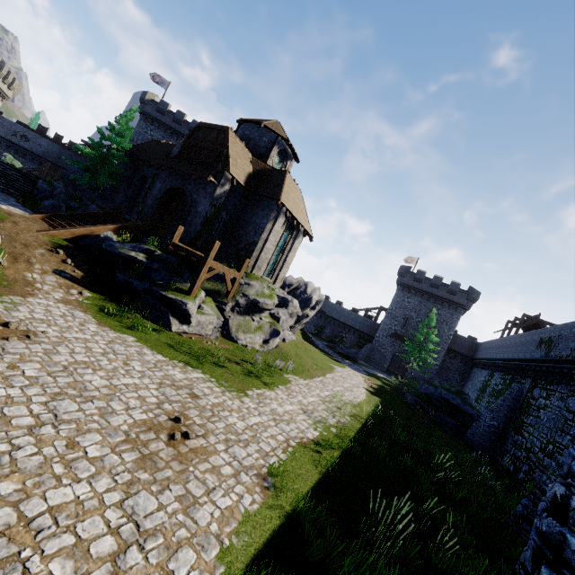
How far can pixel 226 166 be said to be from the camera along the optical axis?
1961cm

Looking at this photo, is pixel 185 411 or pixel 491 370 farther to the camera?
pixel 491 370

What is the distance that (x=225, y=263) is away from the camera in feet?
64.4

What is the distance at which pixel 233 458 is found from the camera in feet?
22.3

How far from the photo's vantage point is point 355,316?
52125 millimetres

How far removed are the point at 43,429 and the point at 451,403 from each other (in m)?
28.6

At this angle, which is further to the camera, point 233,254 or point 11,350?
point 233,254

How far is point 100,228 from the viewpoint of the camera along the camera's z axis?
1584 cm

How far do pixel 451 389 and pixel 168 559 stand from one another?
29450 mm

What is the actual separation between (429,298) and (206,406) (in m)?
44.0

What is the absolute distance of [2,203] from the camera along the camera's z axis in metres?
15.1

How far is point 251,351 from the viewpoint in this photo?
17.4m

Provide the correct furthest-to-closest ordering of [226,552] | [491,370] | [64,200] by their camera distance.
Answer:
[491,370]
[64,200]
[226,552]

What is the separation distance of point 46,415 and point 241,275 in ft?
42.6

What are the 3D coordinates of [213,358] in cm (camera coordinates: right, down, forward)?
(-337, 321, 1309)

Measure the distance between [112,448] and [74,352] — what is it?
13.0 feet

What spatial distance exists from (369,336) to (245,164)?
38044 millimetres

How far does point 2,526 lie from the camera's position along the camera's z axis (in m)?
3.52

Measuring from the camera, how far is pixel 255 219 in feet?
70.5

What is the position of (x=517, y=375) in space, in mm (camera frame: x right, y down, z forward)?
(18988, 7320, 23781)

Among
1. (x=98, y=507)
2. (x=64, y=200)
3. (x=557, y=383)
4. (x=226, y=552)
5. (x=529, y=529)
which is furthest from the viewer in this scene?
(x=64, y=200)

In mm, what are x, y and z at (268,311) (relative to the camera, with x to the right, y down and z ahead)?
(-1368, 1686, 20359)

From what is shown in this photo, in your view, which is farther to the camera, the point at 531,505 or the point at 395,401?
the point at 395,401
